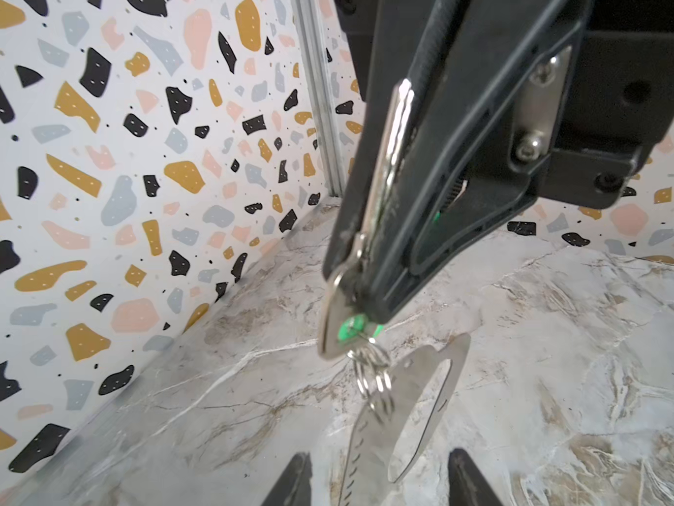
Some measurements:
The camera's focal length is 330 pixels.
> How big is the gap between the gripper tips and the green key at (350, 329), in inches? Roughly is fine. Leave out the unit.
2
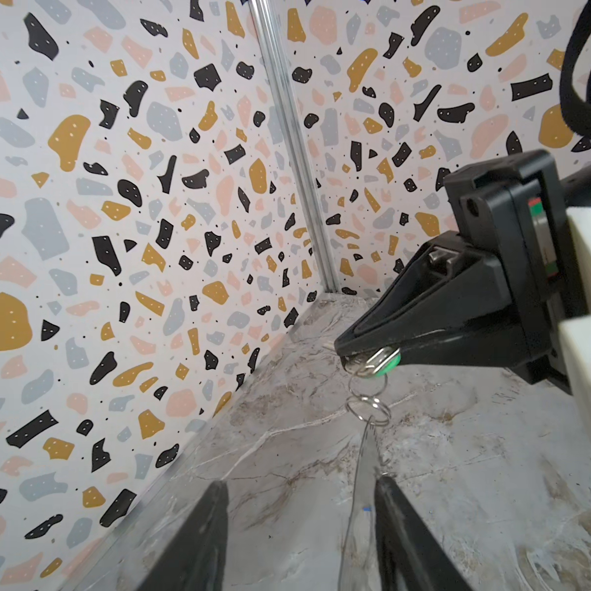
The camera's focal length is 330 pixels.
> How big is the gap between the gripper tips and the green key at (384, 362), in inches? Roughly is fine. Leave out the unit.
3
